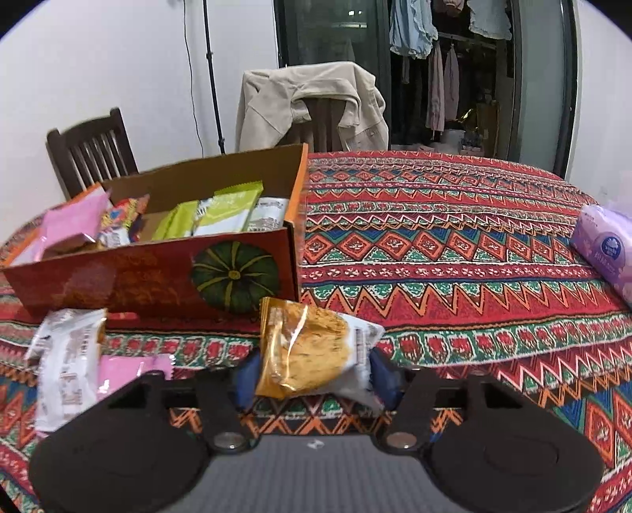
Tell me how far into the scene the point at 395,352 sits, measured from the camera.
17.4 centimetres

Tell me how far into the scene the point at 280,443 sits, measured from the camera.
5.5 centimetres

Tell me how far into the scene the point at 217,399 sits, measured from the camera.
7.3 centimetres

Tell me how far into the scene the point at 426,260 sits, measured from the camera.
24.7 centimetres

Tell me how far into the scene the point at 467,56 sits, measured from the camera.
219.9 centimetres

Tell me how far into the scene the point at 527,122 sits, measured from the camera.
156.9 centimetres

